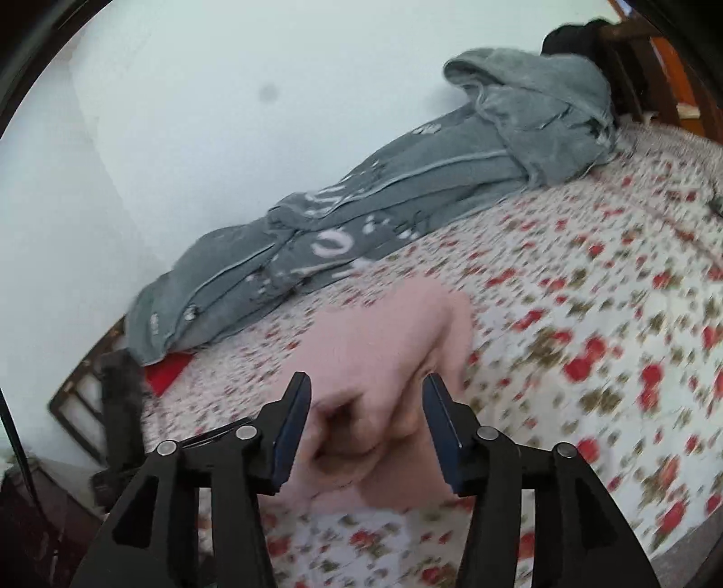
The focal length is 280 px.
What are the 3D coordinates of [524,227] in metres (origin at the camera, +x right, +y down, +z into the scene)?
(0.245, -0.124, 0.369)

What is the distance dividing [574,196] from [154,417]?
3.890ft

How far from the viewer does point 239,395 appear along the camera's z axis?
44.6 cm

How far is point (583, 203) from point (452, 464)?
1.488ft

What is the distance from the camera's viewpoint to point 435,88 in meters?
0.65

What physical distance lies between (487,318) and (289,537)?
28.8cm

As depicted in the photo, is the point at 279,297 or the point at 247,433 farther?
the point at 279,297

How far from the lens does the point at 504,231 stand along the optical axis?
39.7cm

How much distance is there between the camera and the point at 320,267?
2.110 ft

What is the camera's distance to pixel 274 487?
0.06m

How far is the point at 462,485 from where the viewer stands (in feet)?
0.21

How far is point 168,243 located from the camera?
1116 mm

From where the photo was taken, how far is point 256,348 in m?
0.61

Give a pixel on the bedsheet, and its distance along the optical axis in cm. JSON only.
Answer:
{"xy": [588, 317], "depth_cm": 17.2}

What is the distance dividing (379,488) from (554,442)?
130 mm

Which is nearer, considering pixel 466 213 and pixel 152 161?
pixel 466 213

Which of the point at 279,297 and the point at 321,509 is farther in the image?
the point at 279,297

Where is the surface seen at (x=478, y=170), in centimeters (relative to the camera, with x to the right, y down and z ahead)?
(22.2, -27.3, 47.2)
